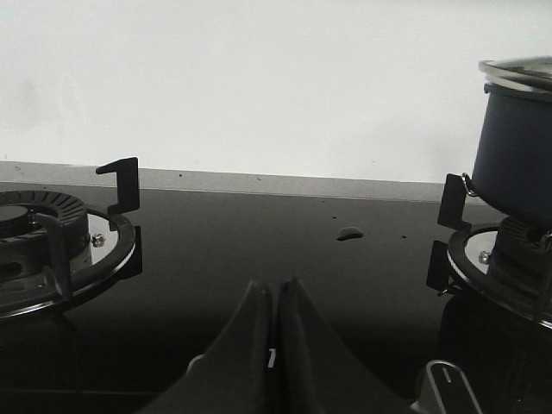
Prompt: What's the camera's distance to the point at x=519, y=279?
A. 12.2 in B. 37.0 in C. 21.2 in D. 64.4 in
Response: A. 12.2 in

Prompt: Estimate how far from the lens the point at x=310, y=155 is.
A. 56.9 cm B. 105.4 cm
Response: A. 56.9 cm

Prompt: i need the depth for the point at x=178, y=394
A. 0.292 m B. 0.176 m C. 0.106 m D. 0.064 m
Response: D. 0.064 m

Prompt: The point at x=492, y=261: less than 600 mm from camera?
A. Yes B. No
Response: A. Yes

